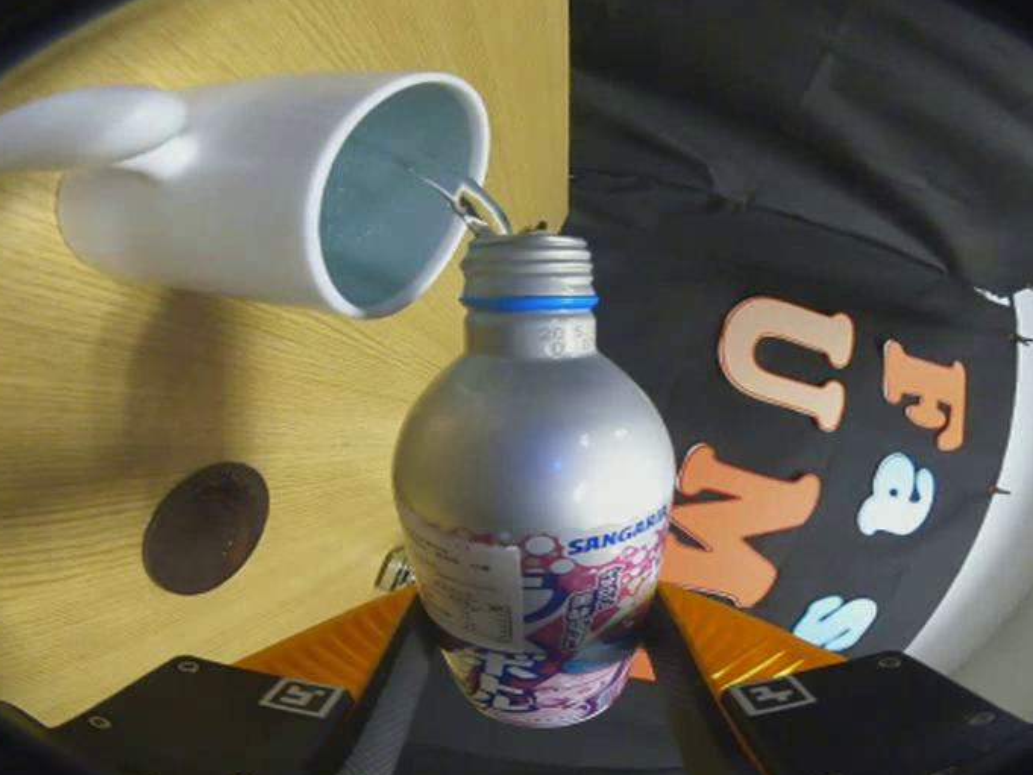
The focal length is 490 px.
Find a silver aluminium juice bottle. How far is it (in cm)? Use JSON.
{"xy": [534, 486], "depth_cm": 9.2}
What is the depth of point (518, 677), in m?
0.11
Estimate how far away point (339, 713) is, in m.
0.07
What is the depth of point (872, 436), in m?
0.75
